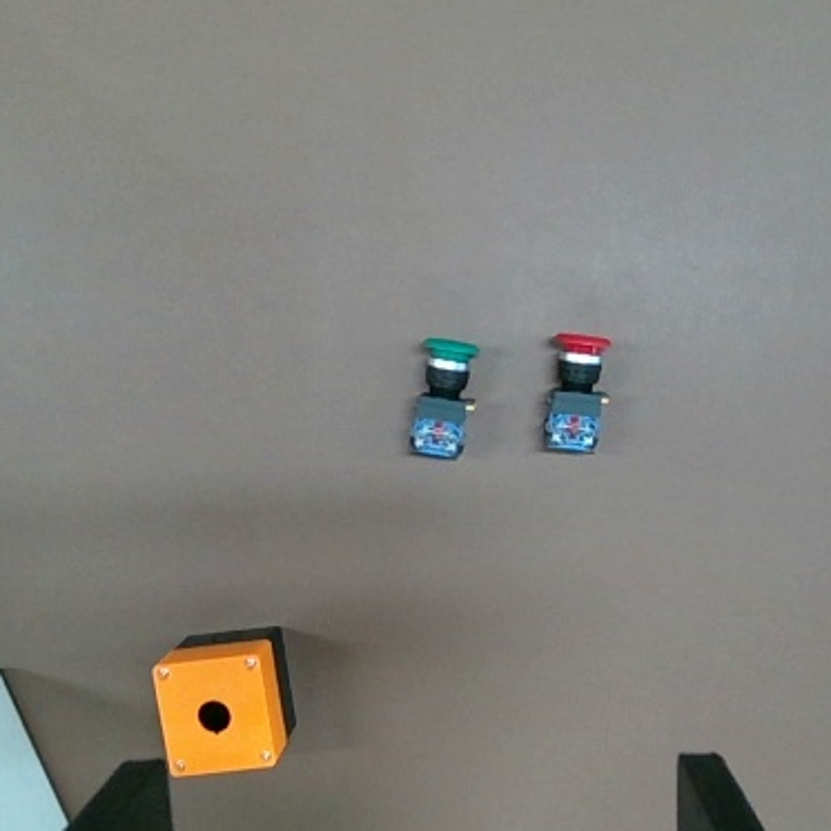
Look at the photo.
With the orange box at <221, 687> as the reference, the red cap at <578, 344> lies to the right in the picture.
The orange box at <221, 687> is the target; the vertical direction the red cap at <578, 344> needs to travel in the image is down.
